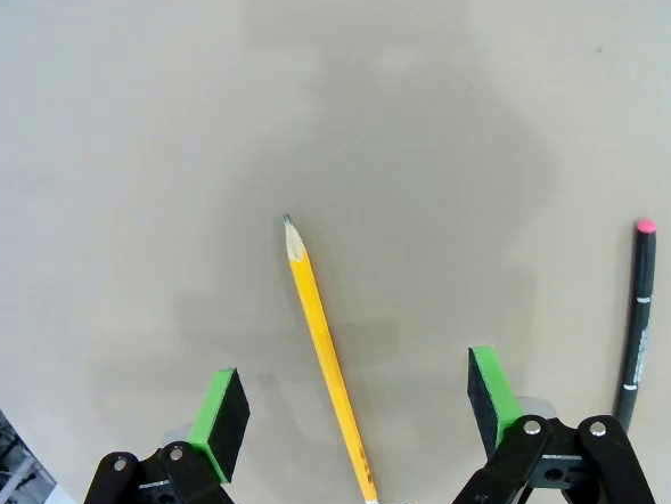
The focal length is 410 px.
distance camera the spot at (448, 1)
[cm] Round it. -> ~12 centimetres
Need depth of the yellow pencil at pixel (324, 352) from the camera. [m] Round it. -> ~0.17 metres
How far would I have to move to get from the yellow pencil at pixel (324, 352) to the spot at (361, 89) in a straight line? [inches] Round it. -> ~4 inches
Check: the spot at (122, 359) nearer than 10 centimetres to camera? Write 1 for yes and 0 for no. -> 0
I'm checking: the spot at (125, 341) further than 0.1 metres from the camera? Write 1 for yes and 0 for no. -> 1
